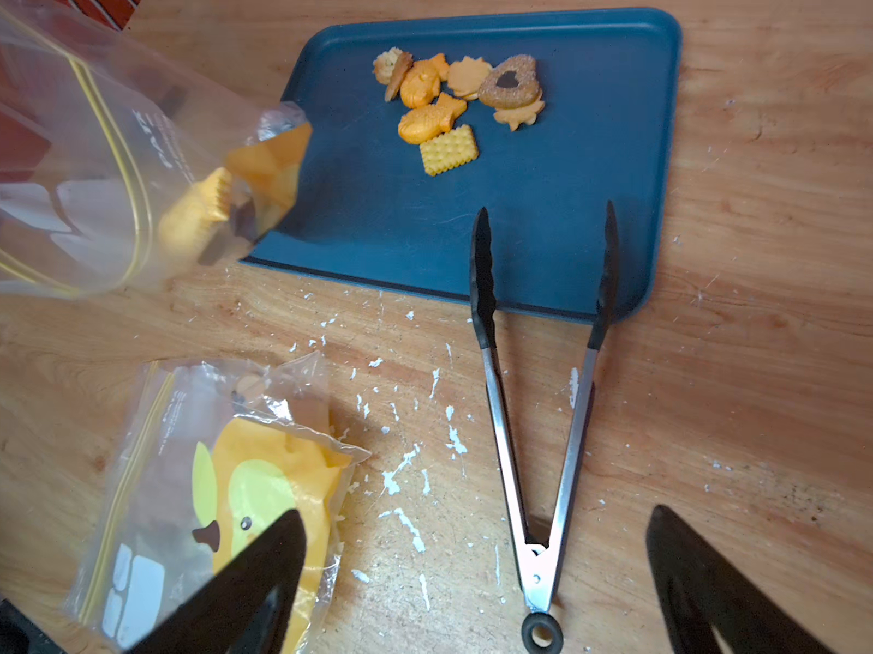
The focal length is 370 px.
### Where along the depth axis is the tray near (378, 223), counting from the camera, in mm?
Depth: 327 millimeters.

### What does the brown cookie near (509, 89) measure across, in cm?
4.8 centimeters or so.

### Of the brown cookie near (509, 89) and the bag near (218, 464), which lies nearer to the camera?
The bag is closer to the camera.

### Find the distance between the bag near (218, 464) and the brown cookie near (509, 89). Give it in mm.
approx 339 millimeters

